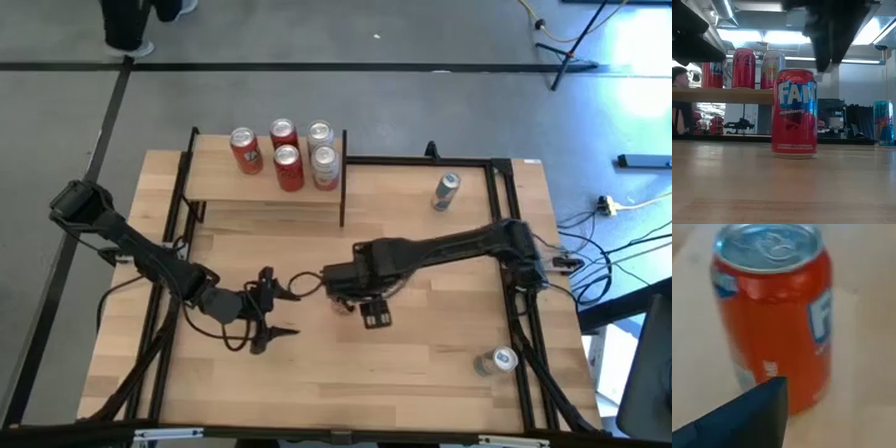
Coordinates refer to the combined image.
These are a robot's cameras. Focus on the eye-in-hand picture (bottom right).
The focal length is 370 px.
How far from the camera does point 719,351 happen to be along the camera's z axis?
0.31 meters

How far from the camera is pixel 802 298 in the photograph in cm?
18.9

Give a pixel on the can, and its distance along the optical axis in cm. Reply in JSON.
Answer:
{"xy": [773, 312], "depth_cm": 19.1}

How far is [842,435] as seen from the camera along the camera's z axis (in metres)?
0.25

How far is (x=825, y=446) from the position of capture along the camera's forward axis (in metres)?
0.24

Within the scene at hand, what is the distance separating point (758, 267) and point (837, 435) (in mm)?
129

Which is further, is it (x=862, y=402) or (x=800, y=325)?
(x=862, y=402)

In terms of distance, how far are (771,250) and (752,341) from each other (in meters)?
0.05

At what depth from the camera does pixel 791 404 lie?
0.817ft

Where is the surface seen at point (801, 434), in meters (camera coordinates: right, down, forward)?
(0.013, 0.066, 0.252)

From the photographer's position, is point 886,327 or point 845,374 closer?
point 845,374

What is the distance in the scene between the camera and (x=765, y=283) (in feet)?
0.60

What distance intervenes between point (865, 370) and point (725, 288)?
139 millimetres

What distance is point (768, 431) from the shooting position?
93mm

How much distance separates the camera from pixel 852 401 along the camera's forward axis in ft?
0.87

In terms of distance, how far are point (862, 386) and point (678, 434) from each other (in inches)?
8.46

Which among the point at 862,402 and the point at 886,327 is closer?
the point at 862,402

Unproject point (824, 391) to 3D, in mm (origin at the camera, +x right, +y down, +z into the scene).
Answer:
(30, 40, 267)
